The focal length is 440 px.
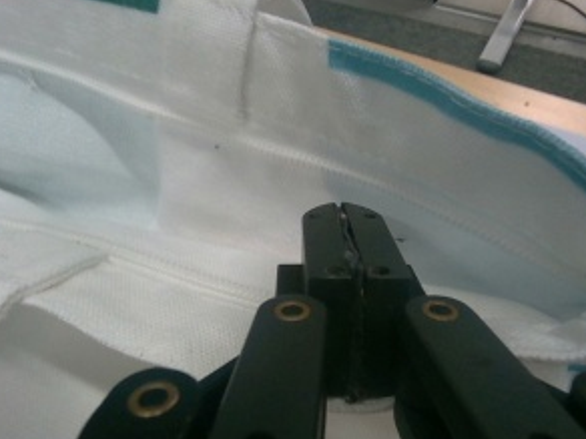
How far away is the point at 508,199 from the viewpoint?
114mm

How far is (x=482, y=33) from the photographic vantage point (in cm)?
147.0

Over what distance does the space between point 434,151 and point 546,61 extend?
1.540m

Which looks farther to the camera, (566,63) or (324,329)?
(566,63)

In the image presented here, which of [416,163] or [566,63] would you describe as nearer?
[416,163]

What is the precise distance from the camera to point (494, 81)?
36.6 cm

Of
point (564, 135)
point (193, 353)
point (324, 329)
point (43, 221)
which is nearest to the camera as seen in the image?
point (324, 329)

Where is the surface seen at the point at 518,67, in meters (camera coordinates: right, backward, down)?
(0.710, -1.346, -0.480)

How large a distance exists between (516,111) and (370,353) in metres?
0.330

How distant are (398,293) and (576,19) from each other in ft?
6.071

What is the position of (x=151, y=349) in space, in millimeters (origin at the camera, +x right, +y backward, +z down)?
(-47, -147, 44)

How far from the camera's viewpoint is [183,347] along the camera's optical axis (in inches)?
5.74

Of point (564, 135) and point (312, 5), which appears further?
point (312, 5)

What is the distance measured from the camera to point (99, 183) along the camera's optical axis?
0.597 feet

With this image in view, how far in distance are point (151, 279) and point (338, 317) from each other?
107 mm

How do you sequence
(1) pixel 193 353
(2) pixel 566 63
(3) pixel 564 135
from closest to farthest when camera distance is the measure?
(1) pixel 193 353, (3) pixel 564 135, (2) pixel 566 63

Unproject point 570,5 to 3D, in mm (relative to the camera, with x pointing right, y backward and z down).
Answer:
(995, -1523, -769)

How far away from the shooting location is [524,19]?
148.1 cm

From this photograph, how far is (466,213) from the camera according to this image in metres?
0.125

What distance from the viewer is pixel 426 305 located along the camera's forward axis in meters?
0.071

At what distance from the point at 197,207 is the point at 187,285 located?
0.098 ft

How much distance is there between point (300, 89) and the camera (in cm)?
12.7
